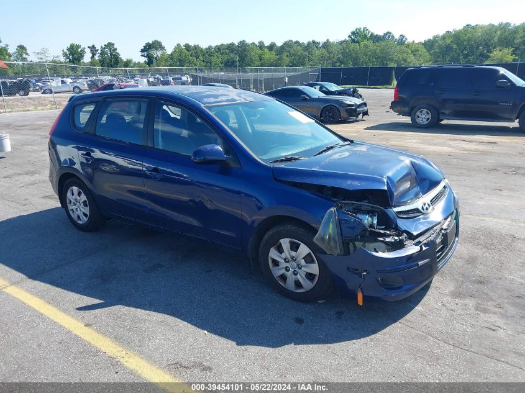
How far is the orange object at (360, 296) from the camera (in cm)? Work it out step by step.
Opposite edges: (360, 288), (360, 306)
Physical span ≈ 14.0 cm
Span in pixels = 306 − 288 = 18 px
Focal length ≈ 430 px
Depth = focal length × physical span / span in pixels = 430 × 14.0 / 18 = 334.4 cm
